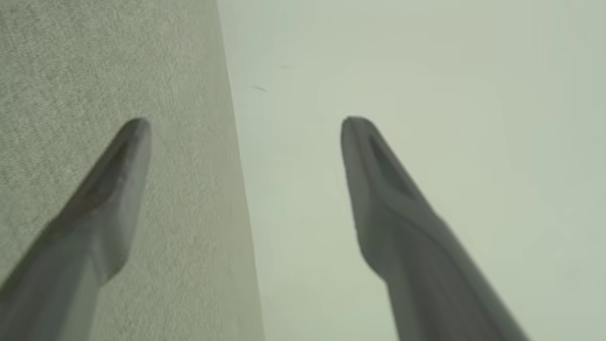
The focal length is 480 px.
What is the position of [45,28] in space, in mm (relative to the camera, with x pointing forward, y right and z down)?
(162, -95, -52)

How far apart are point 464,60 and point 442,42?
0.032 meters

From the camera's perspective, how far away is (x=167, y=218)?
0.280 meters

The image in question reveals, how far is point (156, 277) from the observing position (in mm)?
268

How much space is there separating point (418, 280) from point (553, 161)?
2.011 feet

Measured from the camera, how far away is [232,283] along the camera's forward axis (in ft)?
1.478

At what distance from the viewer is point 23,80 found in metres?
0.153

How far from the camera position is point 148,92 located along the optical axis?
249mm

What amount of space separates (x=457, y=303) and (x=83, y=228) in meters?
0.059

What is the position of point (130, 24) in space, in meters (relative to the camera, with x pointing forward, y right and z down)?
(0.224, -0.086, -0.073)

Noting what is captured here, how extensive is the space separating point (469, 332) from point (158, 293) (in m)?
0.232

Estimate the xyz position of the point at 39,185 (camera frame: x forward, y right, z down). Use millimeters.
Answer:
(166, -97, 6)

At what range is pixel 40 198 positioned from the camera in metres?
0.168

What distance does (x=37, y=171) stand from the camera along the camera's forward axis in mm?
164

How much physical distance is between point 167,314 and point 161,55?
155mm

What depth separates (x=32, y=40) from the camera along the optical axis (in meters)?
0.156

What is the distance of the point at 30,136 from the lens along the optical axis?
0.160 m
